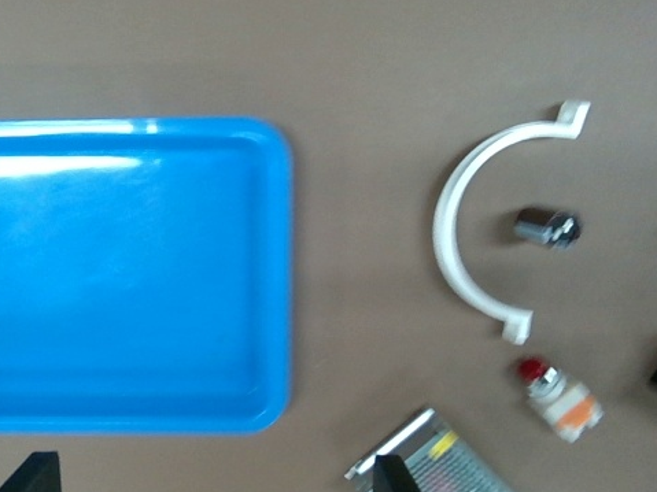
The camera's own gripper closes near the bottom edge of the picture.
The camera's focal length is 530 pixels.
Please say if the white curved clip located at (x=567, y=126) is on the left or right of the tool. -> Right
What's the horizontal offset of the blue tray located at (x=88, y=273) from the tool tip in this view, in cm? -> 13 cm left
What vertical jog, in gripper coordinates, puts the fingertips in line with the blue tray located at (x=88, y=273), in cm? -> 4 cm up
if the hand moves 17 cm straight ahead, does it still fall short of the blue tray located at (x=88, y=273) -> Yes
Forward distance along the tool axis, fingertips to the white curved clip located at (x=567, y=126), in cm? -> 26 cm
